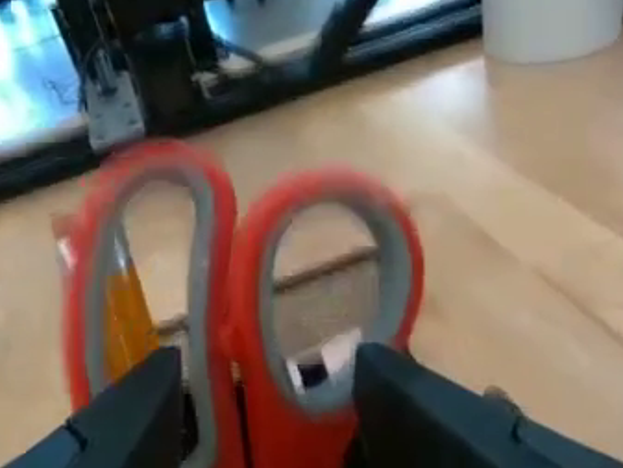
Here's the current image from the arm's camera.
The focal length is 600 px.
The distance from the surface at (x=23, y=335) to the surface at (x=451, y=102) is 13.8 inches.
In camera coordinates, the surface at (x=451, y=102) has a depth of 18.9 inches.
The surface at (x=507, y=6) appears at a camera distance of 19.5 inches.
